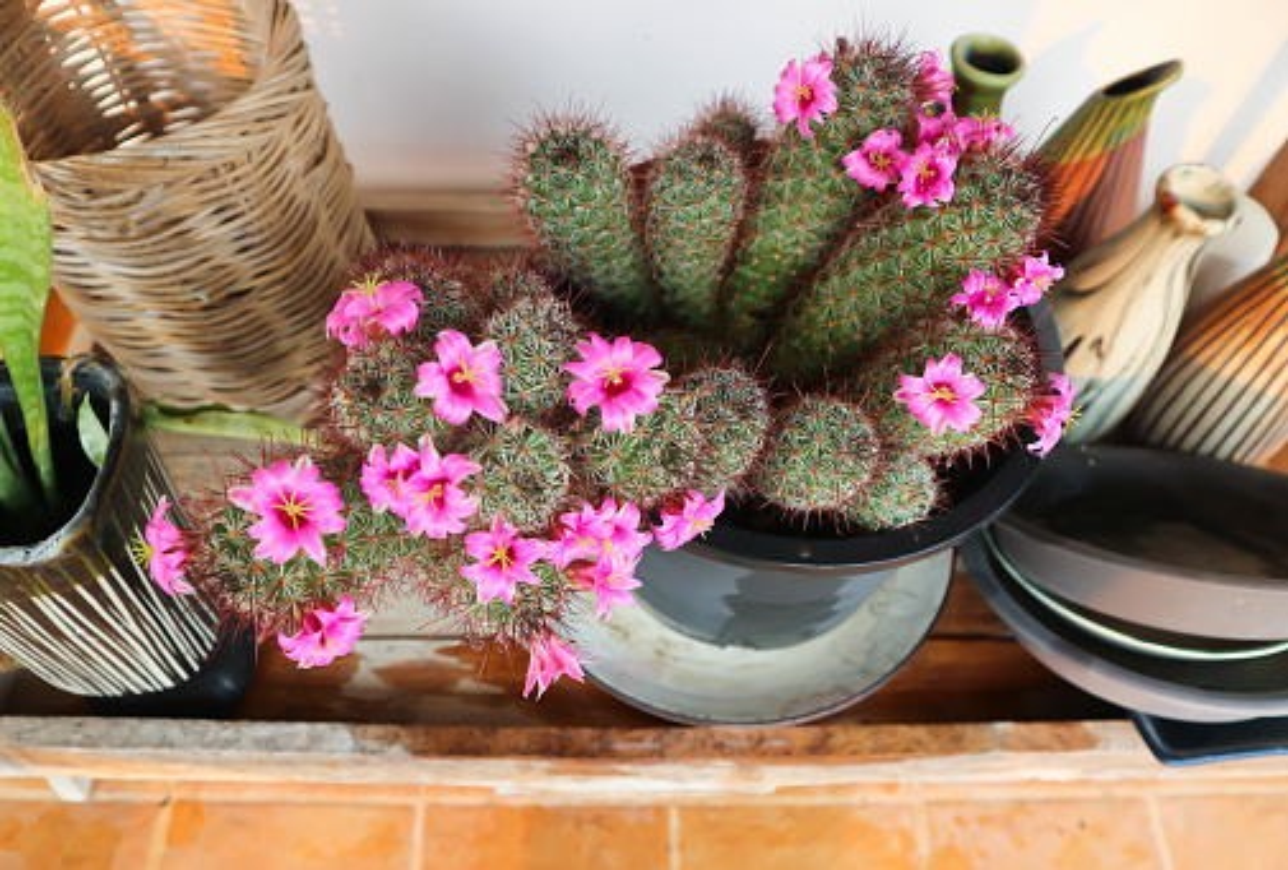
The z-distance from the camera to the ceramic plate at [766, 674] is 54 centimeters.
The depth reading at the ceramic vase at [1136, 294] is 54 centimeters.
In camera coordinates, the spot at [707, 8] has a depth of 63 centimeters.
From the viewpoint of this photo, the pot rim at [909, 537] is 43 centimeters away.
